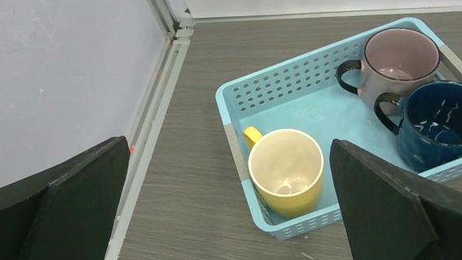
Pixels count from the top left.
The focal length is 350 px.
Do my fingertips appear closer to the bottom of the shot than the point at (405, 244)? No.
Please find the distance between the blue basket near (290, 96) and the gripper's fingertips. About 390mm.
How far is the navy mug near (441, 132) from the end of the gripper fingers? About 398mm.
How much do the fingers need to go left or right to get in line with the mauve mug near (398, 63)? 229mm to the right.
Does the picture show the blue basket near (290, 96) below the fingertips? No.
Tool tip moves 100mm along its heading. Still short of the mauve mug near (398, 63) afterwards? Yes.
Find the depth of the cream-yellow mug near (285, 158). About 410mm.
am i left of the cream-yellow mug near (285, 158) Yes.
